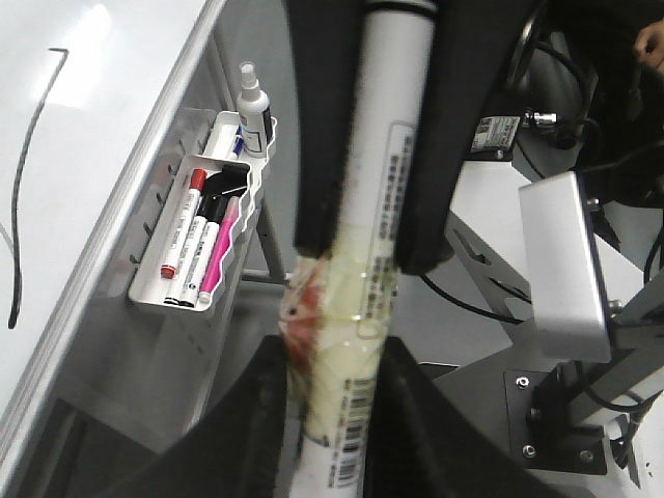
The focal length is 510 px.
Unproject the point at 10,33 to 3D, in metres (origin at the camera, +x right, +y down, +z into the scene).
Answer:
(-0.238, -0.144, 0.382)

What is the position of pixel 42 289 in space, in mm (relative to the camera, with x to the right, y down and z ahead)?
(-195, 41, 347)

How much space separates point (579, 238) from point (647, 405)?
175 millimetres

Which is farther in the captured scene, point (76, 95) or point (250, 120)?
point (250, 120)

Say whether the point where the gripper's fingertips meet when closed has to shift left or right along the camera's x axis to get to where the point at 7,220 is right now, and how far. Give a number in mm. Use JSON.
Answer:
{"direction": "left", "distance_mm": 216}

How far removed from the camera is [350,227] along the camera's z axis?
0.325 ft

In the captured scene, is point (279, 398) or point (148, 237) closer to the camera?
point (279, 398)

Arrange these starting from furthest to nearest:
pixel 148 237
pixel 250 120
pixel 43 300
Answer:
pixel 250 120, pixel 148 237, pixel 43 300

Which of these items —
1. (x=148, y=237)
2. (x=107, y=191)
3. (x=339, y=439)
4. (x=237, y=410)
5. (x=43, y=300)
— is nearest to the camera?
(x=237, y=410)

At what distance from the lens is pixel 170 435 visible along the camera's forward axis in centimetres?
65.2

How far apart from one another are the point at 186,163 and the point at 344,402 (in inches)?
22.19

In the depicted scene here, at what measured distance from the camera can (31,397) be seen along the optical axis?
323mm

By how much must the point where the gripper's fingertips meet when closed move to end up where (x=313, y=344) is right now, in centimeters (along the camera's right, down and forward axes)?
(-0.3, -1.0, -1.4)

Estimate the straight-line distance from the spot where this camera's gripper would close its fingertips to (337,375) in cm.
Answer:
1.7

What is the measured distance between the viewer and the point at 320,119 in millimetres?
97

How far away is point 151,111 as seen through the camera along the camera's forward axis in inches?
17.93

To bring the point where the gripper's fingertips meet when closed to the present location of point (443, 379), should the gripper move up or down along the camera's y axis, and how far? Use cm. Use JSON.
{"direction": "down", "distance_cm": 10.2}

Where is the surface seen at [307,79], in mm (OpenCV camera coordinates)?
(-5, -28, 96)

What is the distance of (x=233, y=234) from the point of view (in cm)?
57.4

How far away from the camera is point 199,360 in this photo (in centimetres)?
74.3

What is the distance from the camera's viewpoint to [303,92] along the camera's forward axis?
0.315 feet

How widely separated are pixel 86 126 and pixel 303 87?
1.202 feet

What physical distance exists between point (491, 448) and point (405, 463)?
0.064ft

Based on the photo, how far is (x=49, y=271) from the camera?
0.35 m

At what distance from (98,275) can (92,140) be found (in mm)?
110

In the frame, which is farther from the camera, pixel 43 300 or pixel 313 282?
pixel 43 300

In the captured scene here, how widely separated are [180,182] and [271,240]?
0.51 metres
